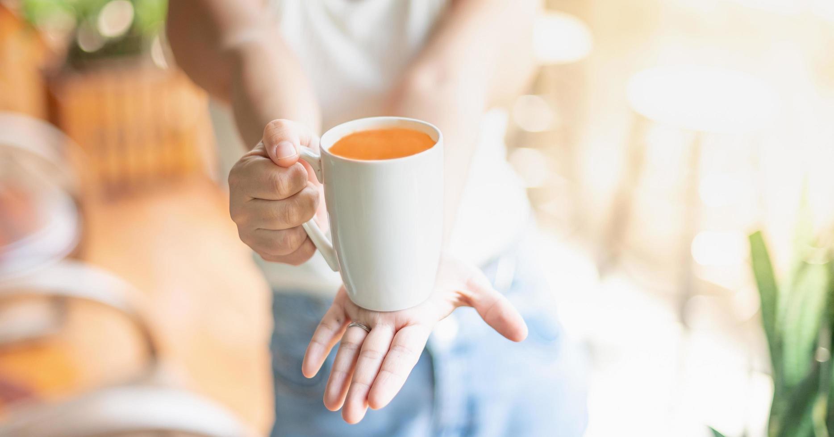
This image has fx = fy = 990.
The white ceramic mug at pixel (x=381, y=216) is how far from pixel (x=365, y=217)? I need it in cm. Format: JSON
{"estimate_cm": 1.0}
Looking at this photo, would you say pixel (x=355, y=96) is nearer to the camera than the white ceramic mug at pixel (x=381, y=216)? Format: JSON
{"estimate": false}
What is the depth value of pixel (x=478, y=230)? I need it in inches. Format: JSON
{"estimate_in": 34.3}
